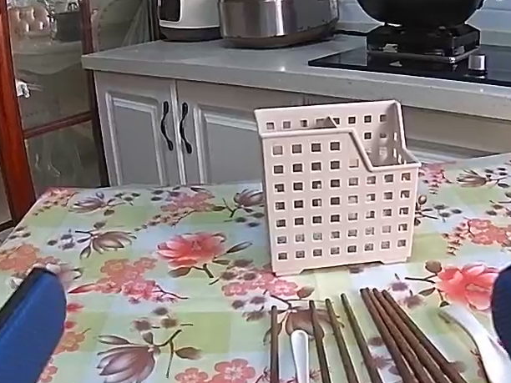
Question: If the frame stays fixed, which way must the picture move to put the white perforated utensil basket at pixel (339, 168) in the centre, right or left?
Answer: left

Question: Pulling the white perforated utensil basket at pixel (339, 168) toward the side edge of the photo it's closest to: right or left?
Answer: right

